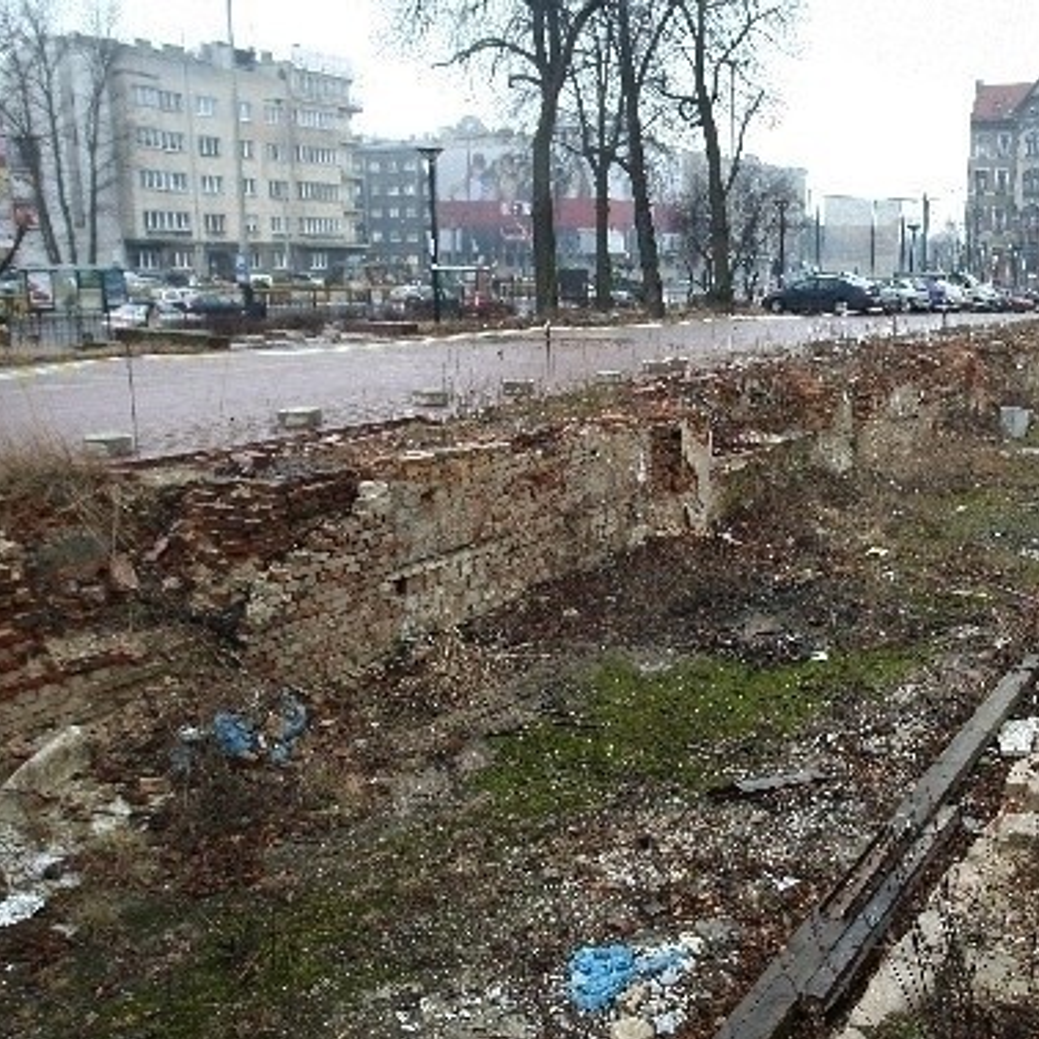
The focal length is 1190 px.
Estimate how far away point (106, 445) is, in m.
7.285
